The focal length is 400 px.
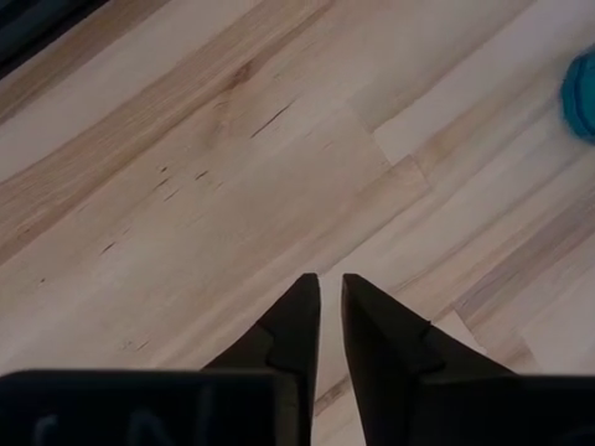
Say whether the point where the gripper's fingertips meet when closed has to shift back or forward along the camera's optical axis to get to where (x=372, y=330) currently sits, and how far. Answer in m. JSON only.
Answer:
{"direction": "back", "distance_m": 0.031}

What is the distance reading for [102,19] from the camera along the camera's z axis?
196mm

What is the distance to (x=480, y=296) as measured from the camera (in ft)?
0.822

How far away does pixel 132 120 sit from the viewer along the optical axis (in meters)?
0.204

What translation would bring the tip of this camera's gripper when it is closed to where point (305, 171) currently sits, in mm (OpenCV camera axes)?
(-6, -48, 113)

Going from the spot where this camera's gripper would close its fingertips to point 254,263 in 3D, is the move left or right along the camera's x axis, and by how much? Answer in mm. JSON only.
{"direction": "left", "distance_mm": 34}

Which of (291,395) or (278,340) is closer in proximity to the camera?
(291,395)

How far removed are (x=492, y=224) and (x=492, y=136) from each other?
0.174 feet

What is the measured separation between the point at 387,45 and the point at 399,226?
10.1 cm

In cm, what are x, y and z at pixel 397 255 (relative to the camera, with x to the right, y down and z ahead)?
(5.9, 2.0, 23.7)

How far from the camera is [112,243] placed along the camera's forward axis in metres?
0.210

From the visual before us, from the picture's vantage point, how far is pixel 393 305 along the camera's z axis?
8.4 cm

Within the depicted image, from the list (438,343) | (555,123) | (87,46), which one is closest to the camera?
(438,343)

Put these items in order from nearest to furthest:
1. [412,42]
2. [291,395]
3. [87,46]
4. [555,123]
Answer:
[291,395]
[87,46]
[412,42]
[555,123]

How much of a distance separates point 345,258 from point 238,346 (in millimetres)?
170

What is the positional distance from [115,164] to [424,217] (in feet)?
0.569

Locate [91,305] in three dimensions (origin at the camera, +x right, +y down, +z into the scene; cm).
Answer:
(-11.0, 4.4, 21.2)

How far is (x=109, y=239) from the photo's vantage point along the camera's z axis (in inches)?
8.24

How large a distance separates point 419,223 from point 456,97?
0.076 metres

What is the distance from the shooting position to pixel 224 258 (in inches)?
8.69

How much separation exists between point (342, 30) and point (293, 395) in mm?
214

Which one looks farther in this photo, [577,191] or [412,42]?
[577,191]

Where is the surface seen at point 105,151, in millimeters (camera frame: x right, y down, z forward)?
(-97, -36, 204)

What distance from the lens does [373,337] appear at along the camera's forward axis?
3.05 inches

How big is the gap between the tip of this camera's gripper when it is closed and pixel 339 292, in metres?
0.127

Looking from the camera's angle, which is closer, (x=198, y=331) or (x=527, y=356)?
(x=198, y=331)

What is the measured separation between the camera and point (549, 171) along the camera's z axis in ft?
0.813
